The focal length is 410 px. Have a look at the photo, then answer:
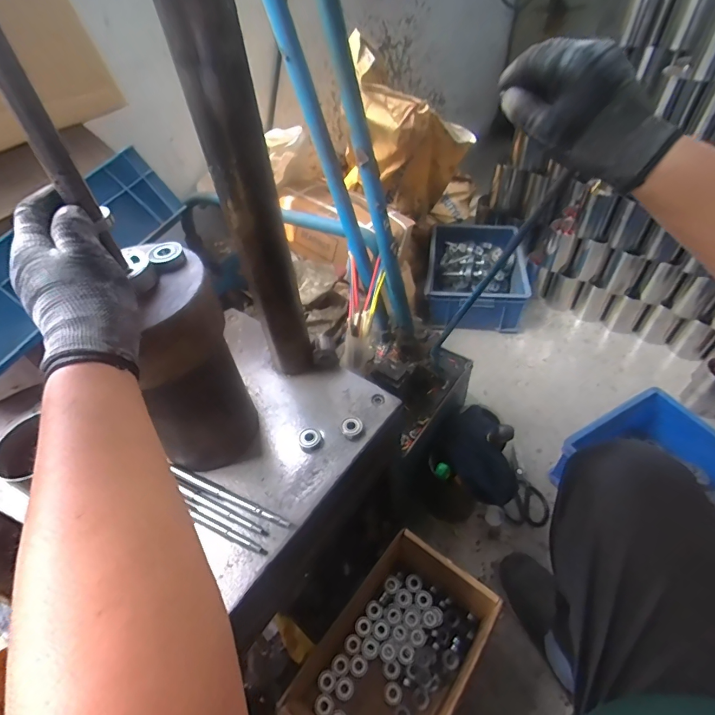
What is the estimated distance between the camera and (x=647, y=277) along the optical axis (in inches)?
43.31

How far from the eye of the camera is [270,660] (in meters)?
0.686

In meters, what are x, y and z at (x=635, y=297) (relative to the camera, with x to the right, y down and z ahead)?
(0.802, -0.173, 1.170)

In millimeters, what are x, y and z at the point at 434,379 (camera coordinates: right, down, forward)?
(143, 41, 756)

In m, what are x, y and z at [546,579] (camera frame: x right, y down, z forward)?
(0.355, 0.417, 0.763)

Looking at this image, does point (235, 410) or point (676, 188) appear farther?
point (235, 410)

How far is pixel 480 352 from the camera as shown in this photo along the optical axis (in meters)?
1.198

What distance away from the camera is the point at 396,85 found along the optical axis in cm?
146.2

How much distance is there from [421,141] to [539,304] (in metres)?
0.655

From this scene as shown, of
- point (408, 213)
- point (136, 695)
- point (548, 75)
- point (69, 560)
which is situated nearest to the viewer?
point (136, 695)

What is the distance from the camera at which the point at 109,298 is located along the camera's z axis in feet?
0.942

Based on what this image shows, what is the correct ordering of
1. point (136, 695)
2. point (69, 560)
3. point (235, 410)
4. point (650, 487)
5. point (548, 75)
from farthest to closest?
point (235, 410) → point (650, 487) → point (548, 75) → point (69, 560) → point (136, 695)

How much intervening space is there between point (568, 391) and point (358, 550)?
0.710 meters

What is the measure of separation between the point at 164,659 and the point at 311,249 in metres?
1.069

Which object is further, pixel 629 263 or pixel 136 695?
pixel 629 263

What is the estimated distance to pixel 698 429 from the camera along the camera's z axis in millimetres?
841

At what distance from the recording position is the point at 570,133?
339 millimetres

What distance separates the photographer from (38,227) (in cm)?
29.7

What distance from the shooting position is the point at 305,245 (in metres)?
1.137

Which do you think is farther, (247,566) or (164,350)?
(247,566)

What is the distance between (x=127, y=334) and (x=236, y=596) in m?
0.313

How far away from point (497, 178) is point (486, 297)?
0.493m

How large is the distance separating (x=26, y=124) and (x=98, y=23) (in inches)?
26.68
